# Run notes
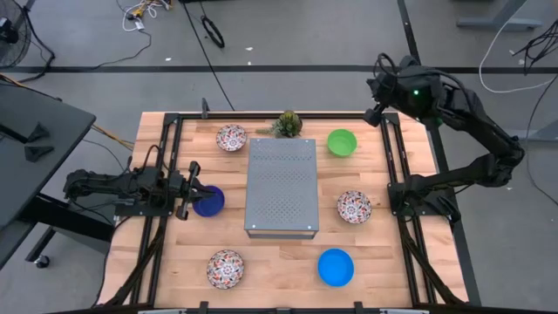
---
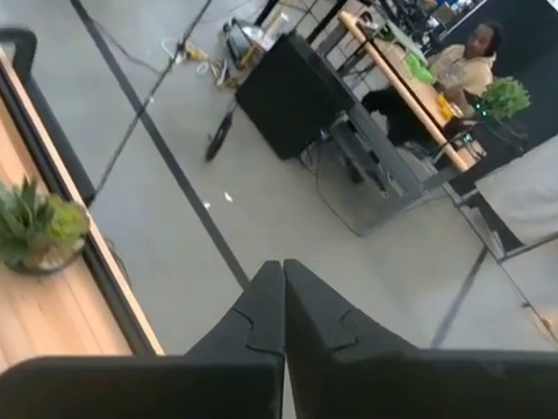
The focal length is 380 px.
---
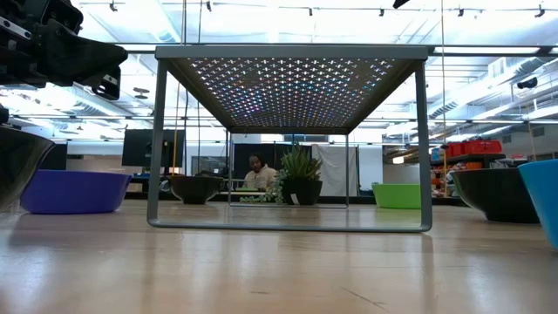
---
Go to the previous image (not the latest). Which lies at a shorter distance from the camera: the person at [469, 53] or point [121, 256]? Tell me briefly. point [121, 256]
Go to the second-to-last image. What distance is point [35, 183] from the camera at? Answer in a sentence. Point [35, 183] sits about 1.3 ft away.
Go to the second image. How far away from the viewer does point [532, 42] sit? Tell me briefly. Depth: 12.1 ft.
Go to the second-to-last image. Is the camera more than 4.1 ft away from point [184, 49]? Yes.
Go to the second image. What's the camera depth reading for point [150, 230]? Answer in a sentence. I'd say 5.4 ft.
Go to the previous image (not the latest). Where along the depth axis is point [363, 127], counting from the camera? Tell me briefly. Roughly 8.3 ft.
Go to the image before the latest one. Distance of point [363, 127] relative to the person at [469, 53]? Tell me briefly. roughly 3.2 ft
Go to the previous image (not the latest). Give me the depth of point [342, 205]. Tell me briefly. Roughly 9.3 ft from the viewpoint.
